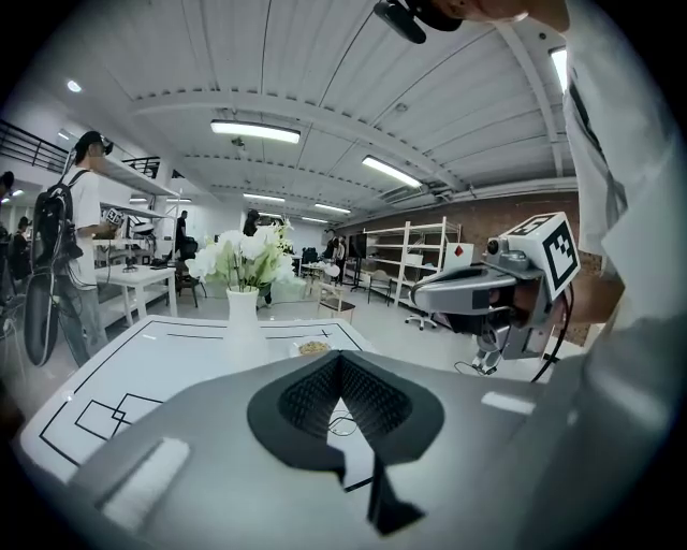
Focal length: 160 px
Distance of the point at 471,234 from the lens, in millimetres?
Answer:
approx. 2762mm
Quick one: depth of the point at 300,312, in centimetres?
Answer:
approx. 278.5cm
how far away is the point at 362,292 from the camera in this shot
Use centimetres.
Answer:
approx. 474.3cm
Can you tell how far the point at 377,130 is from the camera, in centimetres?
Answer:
approx. 186.7cm
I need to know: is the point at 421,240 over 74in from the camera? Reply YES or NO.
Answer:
YES
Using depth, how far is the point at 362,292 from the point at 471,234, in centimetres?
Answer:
approx. 319.0cm
